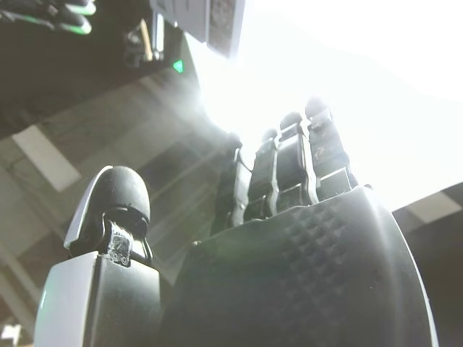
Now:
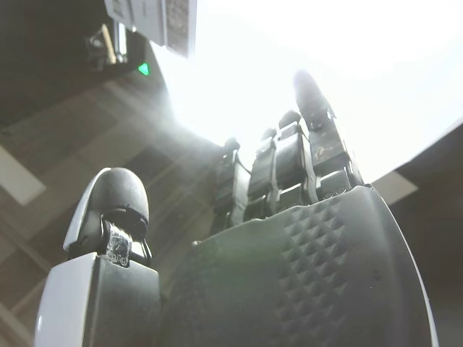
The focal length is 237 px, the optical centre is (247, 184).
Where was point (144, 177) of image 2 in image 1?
[168, 173]
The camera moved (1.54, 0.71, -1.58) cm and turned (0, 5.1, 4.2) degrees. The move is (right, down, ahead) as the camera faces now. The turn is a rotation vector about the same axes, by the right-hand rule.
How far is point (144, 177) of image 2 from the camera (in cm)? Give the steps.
Same point in image 1: (168, 173)
Lens distortion: small
Corrected for the turn = (168, 173) rotated by (0, -5.1, -4.2) degrees = (143, 179)
Disparity in y = 179 − 177 = 2 px, too small to triangulate
Depth by eye ≈ 79.1 cm
